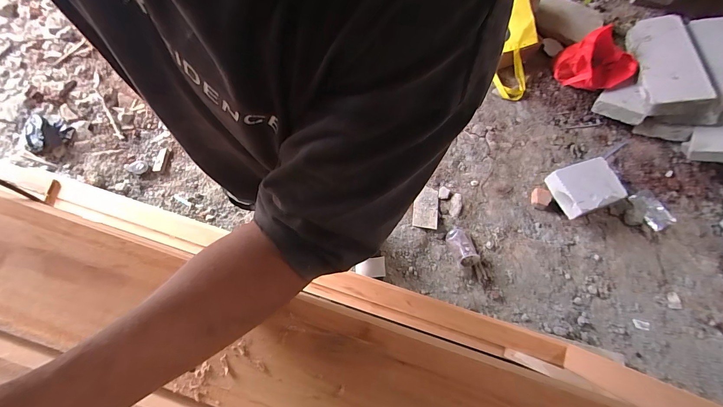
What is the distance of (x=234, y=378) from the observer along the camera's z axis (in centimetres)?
29.1

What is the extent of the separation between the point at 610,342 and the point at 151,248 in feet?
4.868

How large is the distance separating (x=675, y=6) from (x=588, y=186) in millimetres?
1489

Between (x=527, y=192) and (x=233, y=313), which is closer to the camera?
(x=233, y=313)

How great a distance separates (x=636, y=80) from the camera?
1.488 meters

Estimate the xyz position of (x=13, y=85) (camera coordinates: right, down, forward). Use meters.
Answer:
(-1.444, -0.490, 1.351)

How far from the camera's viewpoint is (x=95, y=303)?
0.302 m

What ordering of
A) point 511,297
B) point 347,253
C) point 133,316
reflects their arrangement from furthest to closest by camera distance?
point 511,297, point 347,253, point 133,316

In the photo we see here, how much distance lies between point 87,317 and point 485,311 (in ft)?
3.962

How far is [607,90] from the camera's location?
155.6cm

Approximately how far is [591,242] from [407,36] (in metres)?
1.531

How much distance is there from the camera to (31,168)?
1.228m

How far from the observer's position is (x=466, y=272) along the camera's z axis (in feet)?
4.135

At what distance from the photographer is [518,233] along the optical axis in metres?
1.359

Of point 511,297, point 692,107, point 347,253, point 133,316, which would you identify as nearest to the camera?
point 133,316

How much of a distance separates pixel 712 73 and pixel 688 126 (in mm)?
234

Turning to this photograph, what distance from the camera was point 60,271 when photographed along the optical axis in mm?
308

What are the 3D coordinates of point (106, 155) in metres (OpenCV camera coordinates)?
(-1.024, -0.194, 1.309)

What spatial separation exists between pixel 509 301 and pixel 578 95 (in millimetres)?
1110

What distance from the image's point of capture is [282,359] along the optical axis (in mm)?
292

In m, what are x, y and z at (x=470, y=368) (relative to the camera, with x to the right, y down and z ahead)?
(0.098, 0.147, 0.291)

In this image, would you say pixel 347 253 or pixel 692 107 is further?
pixel 692 107

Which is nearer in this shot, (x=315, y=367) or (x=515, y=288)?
(x=315, y=367)
